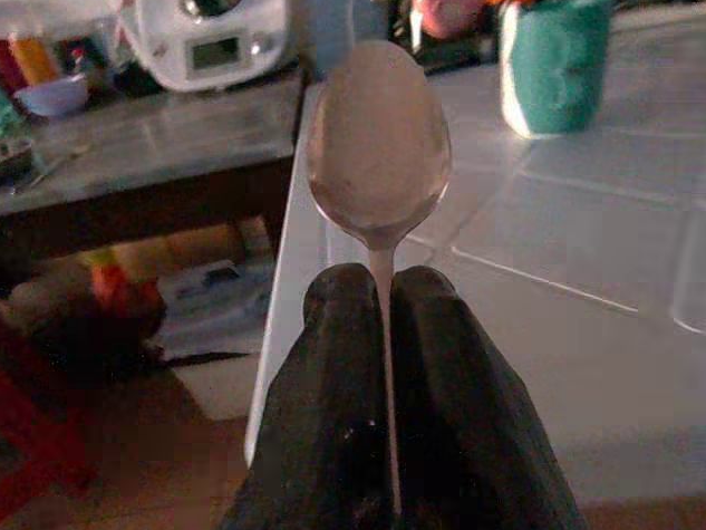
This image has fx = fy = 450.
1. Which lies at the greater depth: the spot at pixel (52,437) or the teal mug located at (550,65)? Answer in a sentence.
As for the spot at pixel (52,437) and the teal mug located at (550,65), the farther away is the spot at pixel (52,437).
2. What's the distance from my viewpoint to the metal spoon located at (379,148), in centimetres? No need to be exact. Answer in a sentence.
The range from the camera to the metal spoon located at (379,148) is 12cm.
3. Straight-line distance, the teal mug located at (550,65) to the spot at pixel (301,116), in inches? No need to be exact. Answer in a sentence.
The spot at pixel (301,116) lies at a distance from the teal mug located at (550,65) of about 14in.
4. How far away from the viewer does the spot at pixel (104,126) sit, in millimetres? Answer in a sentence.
The depth of the spot at pixel (104,126) is 809mm.
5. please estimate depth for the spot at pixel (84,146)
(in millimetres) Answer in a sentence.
The spot at pixel (84,146) is at a depth of 700mm.
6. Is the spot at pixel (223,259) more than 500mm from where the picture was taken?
Yes.
